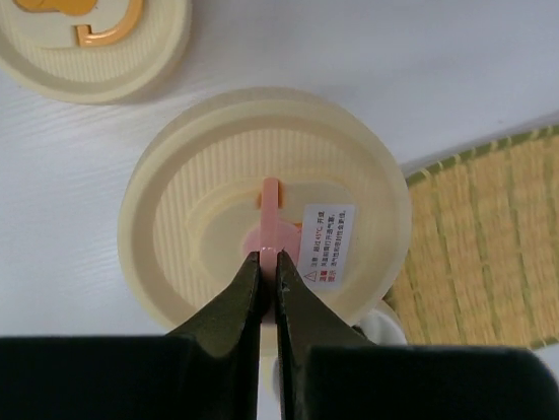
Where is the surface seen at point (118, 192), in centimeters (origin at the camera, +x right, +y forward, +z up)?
(-12.0, 29.4, 1.3)

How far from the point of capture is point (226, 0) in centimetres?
26.9

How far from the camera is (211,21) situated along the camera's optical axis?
0.27 m

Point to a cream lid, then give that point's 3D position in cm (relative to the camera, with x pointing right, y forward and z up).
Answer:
(208, 229), at (-2.6, 14.9, -0.7)

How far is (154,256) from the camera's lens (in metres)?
0.15

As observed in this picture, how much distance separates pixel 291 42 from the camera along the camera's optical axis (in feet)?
0.93

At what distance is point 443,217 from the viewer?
13.01 inches

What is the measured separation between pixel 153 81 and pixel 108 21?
0.04 m

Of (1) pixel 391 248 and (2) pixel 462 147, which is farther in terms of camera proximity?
(2) pixel 462 147

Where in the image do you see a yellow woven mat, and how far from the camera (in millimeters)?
[502,239], 347 millimeters

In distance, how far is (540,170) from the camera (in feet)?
1.09

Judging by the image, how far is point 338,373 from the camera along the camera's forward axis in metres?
0.03

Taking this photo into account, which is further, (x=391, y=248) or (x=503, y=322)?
(x=503, y=322)

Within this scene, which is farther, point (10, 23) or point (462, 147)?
point (462, 147)

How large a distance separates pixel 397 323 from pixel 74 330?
253 millimetres

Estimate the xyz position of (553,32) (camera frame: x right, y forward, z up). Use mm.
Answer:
(217, 309, 140)

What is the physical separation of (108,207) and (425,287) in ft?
0.89

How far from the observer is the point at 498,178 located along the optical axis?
0.33m

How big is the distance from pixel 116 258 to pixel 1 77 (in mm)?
147
